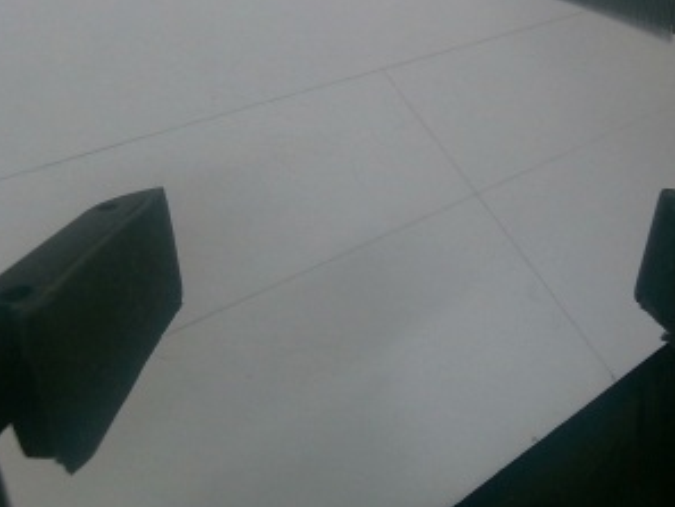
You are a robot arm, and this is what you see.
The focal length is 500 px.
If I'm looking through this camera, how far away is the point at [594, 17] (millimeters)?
330

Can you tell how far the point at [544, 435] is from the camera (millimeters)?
193

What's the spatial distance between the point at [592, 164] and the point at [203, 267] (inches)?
8.4

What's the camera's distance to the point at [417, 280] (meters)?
0.218

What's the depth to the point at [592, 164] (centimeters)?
26.5

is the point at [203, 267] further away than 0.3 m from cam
no

